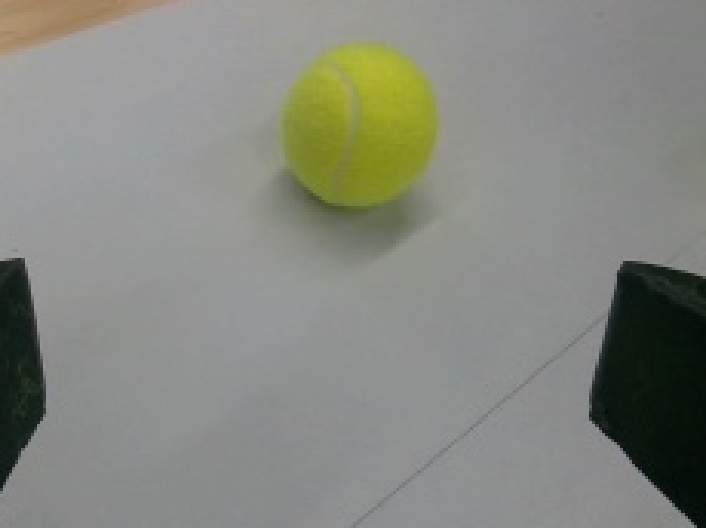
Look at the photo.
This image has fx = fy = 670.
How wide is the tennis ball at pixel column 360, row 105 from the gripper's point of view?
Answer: I'd say 0.062 metres.
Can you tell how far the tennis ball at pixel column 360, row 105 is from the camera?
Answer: Estimated at 0.255 metres.
